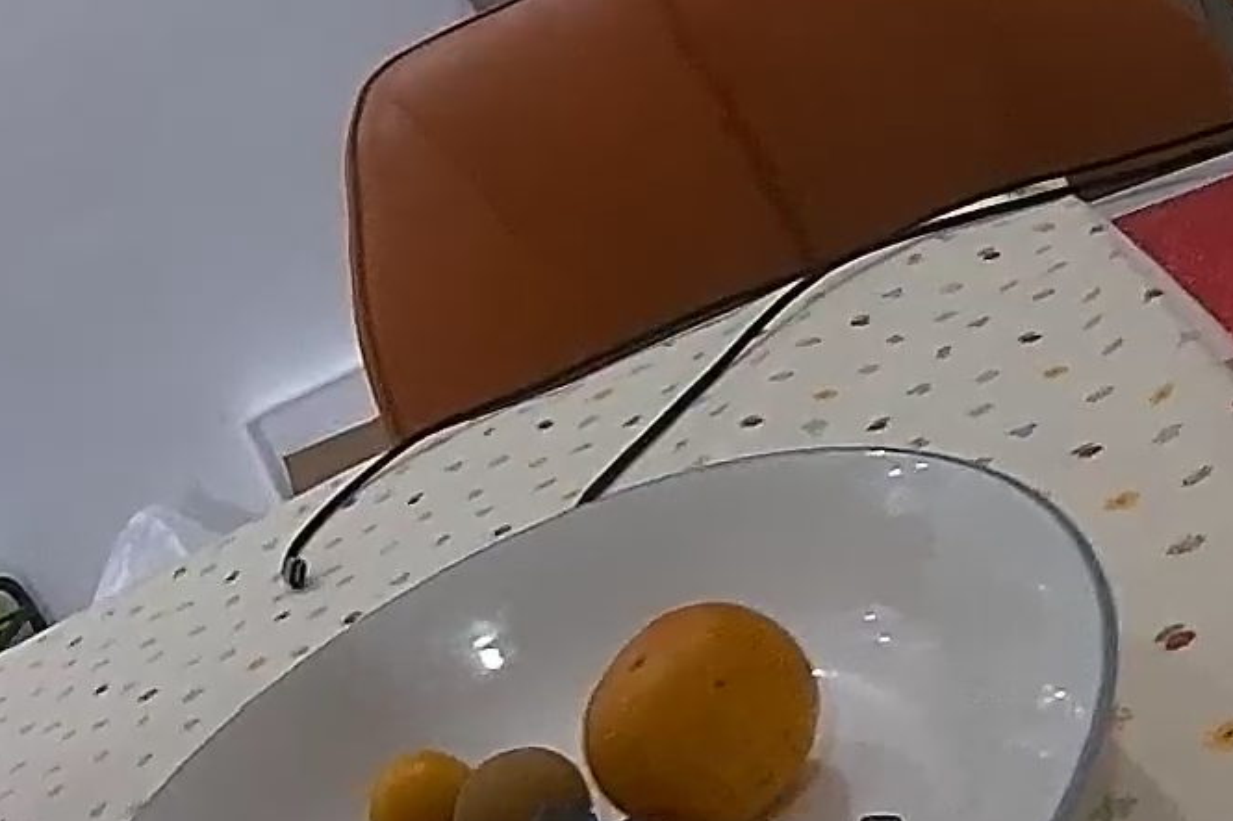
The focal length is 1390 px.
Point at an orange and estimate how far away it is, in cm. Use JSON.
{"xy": [701, 721], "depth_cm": 23.5}
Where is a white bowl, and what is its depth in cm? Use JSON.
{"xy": [950, 612], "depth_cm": 24.9}
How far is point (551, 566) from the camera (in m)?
0.317
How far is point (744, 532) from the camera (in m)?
0.299
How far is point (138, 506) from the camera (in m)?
1.871
